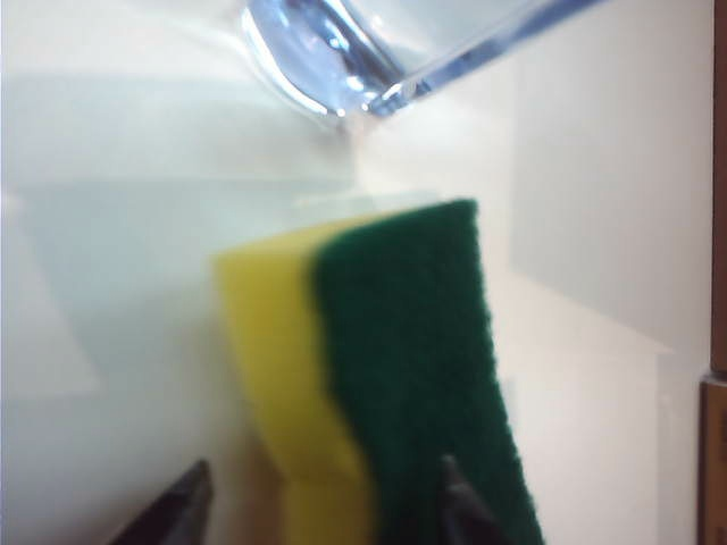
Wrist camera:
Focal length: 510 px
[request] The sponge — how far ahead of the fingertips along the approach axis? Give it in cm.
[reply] 3.4 centimeters from the fingertips.
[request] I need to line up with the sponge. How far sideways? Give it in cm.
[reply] Estimate: 1.0 centimeters to the right.
